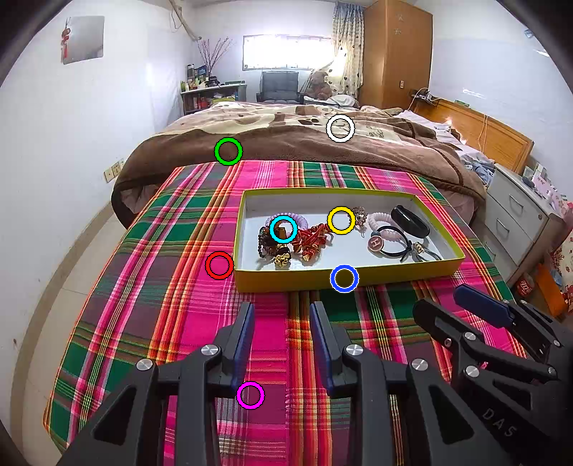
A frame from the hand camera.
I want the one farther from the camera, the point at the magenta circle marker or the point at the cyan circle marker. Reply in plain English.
The point at the cyan circle marker sits farther back.
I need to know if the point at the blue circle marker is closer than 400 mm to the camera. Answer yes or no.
yes
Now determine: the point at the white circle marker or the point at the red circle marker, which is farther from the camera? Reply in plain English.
The point at the white circle marker is more distant.
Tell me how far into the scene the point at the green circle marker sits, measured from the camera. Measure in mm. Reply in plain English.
I'd say 694 mm.
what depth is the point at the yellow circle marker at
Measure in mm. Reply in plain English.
I'd say 300 mm.
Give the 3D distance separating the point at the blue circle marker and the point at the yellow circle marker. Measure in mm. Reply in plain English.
About 119 mm apart.
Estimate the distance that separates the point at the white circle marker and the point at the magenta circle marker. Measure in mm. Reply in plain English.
Around 1113 mm, point to point.
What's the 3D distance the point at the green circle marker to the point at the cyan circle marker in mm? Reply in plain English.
I get 584 mm.
